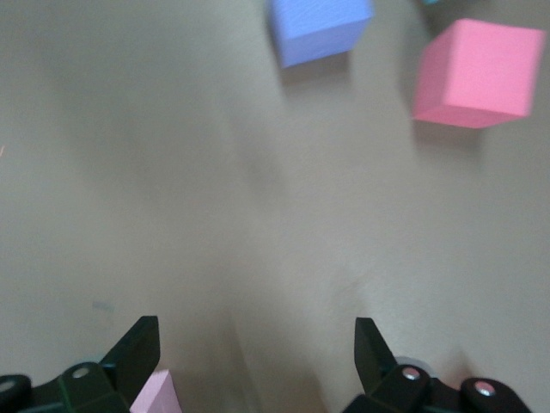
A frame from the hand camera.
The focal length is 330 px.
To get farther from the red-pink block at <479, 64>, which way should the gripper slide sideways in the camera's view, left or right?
left
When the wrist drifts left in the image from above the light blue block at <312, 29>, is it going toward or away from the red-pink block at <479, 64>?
away from
